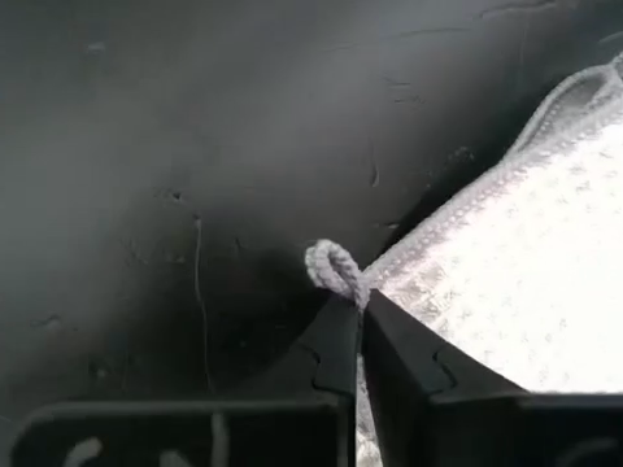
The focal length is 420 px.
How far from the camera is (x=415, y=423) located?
6.3 centimetres

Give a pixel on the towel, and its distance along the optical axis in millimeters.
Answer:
[576,234], 122 millimeters

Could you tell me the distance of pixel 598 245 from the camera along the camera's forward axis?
0.13 metres

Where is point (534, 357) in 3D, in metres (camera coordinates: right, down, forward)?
(0.067, 0.037, 0.123)

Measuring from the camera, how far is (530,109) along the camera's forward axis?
125mm

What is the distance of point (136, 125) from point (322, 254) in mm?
53

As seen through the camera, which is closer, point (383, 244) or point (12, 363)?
point (12, 363)

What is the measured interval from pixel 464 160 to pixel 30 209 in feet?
0.35

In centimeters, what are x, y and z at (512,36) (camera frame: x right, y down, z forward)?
(6.0, -5.9, 12.4)

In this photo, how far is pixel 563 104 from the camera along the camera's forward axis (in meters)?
0.12

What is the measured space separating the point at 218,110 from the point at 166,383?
0.07 meters

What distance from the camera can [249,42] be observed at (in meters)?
0.10

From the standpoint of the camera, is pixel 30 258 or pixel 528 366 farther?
pixel 528 366

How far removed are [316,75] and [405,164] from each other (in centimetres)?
3.3

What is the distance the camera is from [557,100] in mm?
125

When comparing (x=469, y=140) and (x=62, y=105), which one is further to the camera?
(x=469, y=140)

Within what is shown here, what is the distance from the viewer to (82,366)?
0.09m

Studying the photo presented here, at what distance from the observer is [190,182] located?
0.10m
